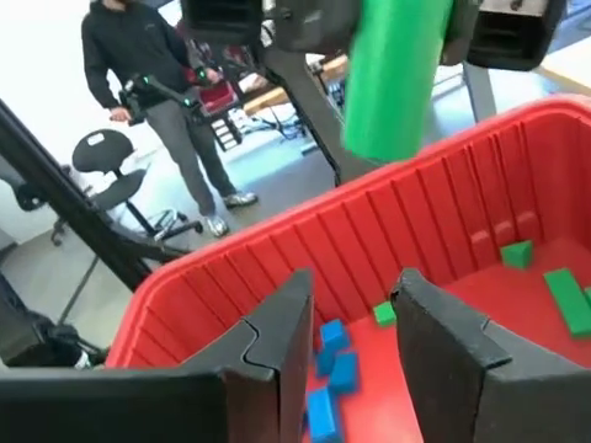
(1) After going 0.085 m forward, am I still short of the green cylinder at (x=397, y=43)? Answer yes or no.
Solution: No.
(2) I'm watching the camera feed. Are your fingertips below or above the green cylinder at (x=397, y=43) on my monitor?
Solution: Below.
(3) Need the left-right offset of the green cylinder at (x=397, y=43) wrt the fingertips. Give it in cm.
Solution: right by 1.5
